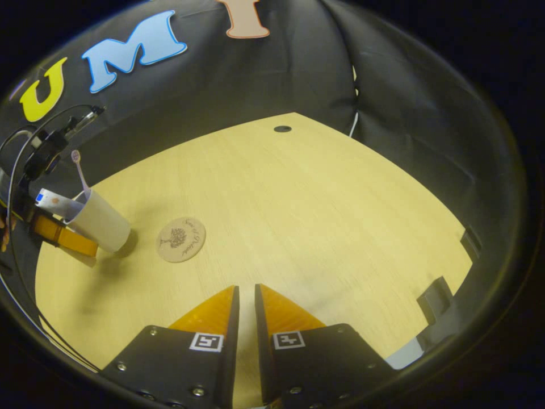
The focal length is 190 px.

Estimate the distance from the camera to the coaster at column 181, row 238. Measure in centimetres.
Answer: 27.2 cm
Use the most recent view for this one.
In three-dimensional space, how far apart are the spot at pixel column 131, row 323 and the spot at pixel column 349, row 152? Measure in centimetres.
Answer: 58.2 cm
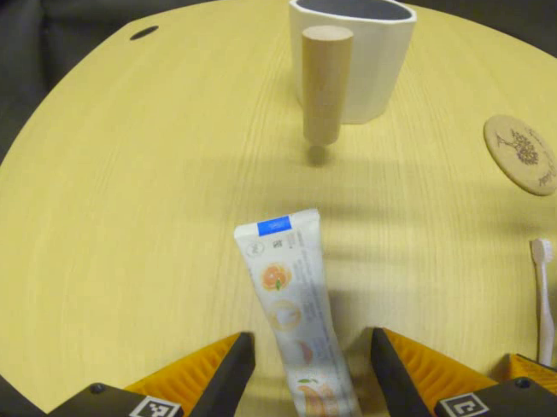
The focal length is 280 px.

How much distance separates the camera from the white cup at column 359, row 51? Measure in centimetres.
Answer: 13.2 cm
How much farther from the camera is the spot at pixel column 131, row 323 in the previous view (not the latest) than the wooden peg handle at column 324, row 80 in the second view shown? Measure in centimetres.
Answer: 4.1 cm
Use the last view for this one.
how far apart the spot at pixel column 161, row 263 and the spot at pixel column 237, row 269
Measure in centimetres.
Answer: 5.5 cm
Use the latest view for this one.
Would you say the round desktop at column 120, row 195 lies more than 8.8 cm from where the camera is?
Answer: Yes
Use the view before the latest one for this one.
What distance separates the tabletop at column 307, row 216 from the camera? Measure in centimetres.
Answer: 28.4 cm
